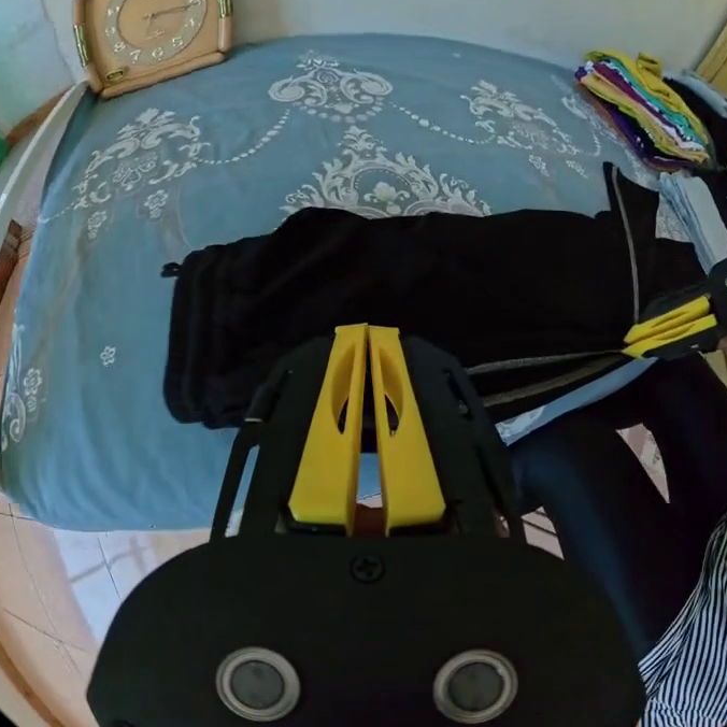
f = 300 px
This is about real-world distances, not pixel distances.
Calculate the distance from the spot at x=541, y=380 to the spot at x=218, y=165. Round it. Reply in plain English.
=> Straight line: 50 centimeters.
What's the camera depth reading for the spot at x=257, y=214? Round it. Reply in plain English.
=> The camera is 33 centimeters from the spot at x=257, y=214.
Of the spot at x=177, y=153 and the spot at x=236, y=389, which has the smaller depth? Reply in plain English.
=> The spot at x=236, y=389 is closer.
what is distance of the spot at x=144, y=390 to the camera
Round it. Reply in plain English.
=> 27 centimeters or so.
